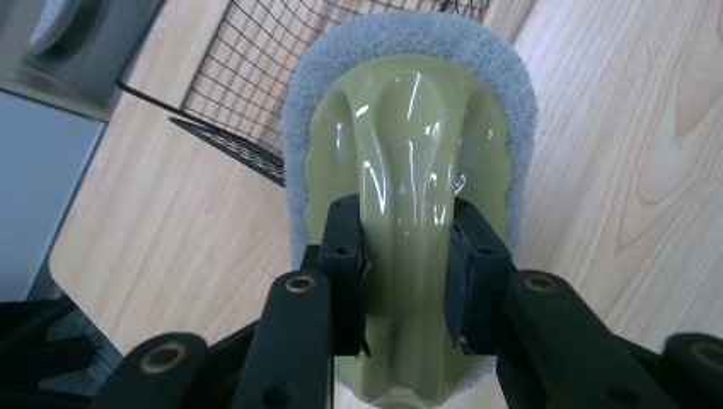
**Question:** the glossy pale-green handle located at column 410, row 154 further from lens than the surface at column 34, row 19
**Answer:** no

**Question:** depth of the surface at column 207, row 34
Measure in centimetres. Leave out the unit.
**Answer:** 36.1

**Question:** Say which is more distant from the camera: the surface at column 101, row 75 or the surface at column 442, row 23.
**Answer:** surface at column 101, row 75

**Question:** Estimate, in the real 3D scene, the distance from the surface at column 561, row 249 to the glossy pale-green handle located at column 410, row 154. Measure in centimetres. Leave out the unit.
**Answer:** 17.7

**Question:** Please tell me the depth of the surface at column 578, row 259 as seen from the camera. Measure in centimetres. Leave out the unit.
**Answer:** 21.6

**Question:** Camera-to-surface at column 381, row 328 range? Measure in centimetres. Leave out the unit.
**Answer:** 9.0

